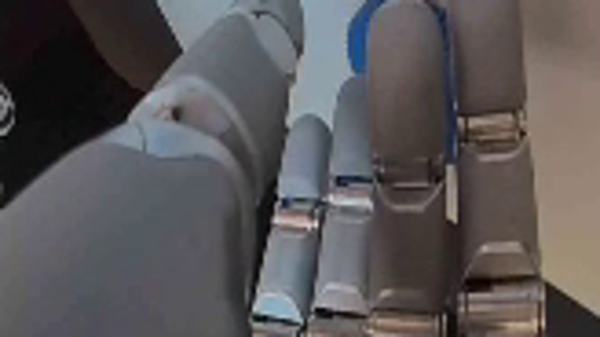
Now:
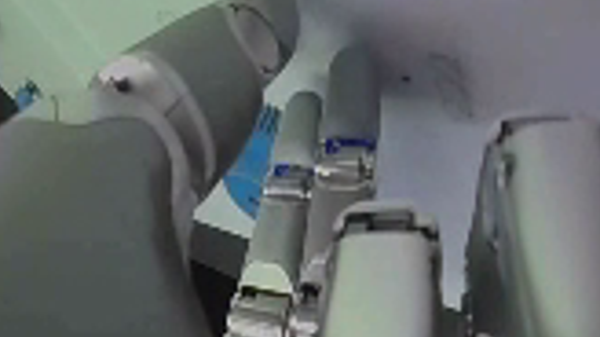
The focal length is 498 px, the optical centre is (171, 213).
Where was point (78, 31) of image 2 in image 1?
out of view
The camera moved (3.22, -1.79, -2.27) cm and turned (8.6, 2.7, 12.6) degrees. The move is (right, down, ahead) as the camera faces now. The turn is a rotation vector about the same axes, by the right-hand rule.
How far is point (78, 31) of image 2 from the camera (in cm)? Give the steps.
Same point in image 1: out of view, so can't triangulate
Depth by eye ≈ 22.4 cm
